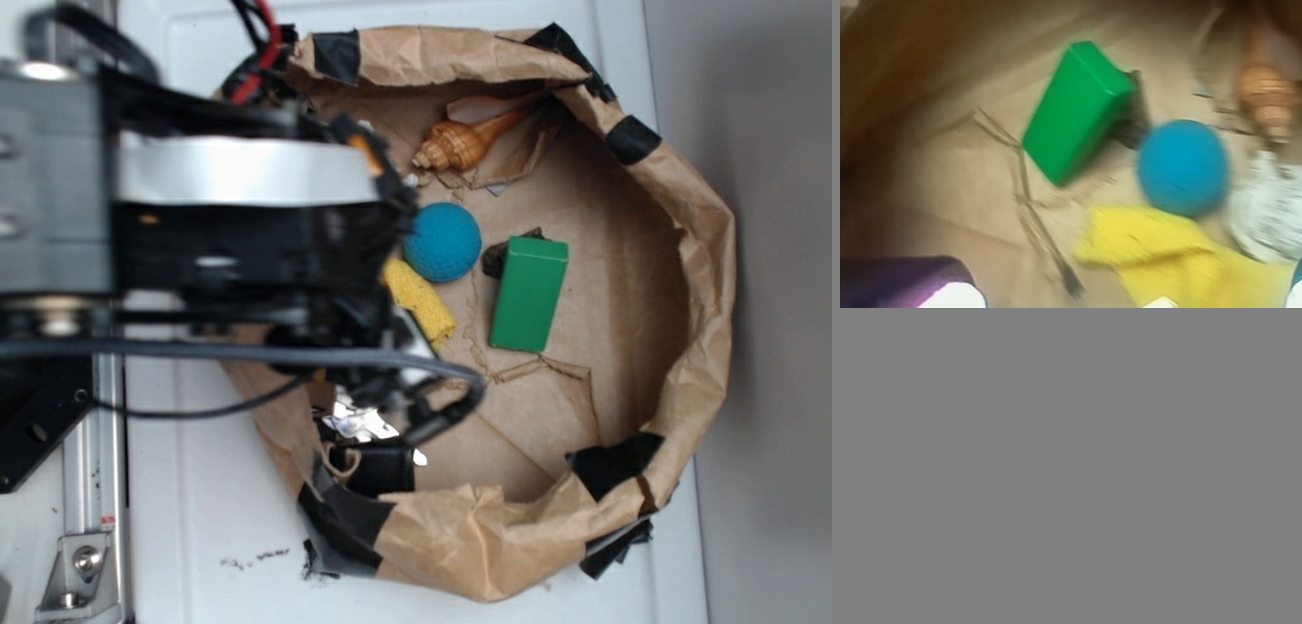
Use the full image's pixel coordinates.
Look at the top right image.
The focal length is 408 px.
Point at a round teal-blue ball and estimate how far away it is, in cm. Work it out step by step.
Location: (1183, 165)
Edges: (1183, 119), (1183, 215)
Size in pixels = 215 − 119 = 96 px
Actual size ≈ 4.1 cm
Distance = focal length × actual size ÷ size in pixels = 408 × 4.1 ÷ 96 = 17.4 cm
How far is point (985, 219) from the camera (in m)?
0.194
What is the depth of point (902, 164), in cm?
20.2
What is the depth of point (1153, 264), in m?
0.177
